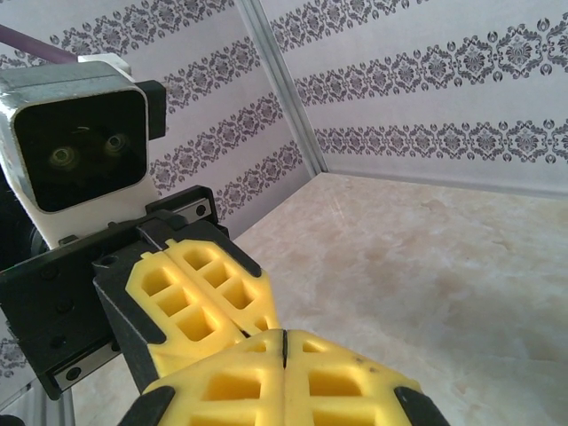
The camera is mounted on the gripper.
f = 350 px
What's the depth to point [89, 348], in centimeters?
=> 15.2 centimeters
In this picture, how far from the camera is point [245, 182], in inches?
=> 34.1 inches
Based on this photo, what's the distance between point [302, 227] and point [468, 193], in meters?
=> 0.316 meters
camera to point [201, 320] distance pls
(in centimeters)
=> 11.9 centimeters
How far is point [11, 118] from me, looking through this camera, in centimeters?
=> 9.4 centimeters
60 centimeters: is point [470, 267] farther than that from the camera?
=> nope
